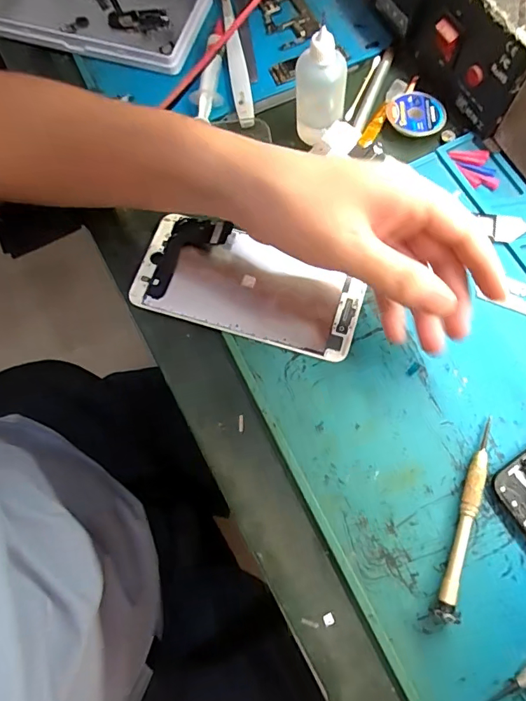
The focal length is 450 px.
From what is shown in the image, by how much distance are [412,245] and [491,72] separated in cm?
15.2

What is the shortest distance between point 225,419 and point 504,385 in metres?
0.182

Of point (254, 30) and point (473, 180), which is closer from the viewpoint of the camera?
point (473, 180)

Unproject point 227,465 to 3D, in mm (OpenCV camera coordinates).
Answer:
(-20, 71, 287)

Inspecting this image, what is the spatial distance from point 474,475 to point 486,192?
0.204 meters

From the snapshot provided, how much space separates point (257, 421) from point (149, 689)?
0.324m

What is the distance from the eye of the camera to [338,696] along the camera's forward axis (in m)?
0.247

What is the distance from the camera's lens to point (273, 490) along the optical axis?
279 millimetres

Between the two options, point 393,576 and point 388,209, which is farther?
point 393,576

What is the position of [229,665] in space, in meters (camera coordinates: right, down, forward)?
(-0.028, 0.302, 0.450)

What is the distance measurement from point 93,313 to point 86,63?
0.911 metres

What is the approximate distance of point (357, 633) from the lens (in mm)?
254

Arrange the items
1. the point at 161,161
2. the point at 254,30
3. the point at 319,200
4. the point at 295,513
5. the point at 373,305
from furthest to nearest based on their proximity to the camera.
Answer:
1. the point at 254,30
2. the point at 373,305
3. the point at 295,513
4. the point at 161,161
5. the point at 319,200

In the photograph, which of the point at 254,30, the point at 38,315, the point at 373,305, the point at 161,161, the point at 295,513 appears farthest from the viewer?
the point at 38,315

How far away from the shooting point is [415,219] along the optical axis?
8.53 inches

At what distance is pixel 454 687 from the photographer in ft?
0.781

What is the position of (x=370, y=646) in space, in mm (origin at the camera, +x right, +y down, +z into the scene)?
(61, 164, 251)

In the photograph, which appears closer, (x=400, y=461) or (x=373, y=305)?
(x=400, y=461)

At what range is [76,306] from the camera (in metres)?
1.247

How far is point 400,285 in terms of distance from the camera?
215 mm

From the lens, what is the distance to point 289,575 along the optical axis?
265 millimetres

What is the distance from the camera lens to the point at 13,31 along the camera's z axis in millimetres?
394

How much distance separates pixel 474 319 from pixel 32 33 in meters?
0.422
